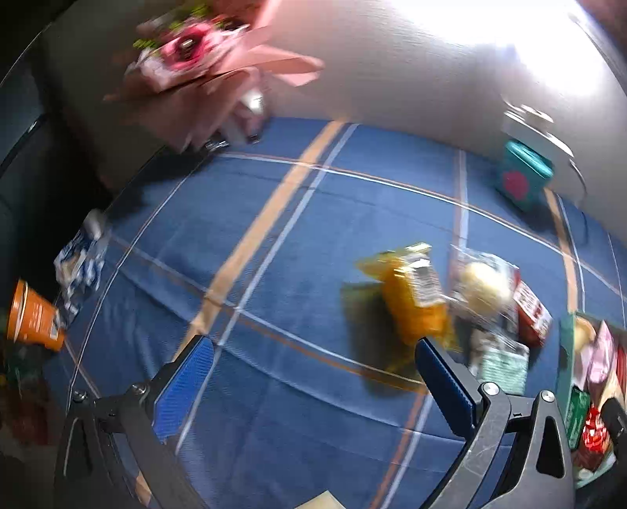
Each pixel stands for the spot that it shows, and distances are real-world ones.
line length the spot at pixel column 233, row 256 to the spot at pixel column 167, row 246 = 0.112 meters
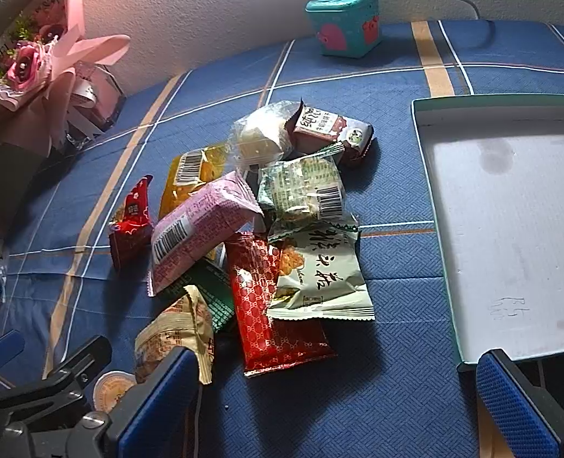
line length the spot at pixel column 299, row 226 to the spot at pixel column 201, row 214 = 0.070 meters
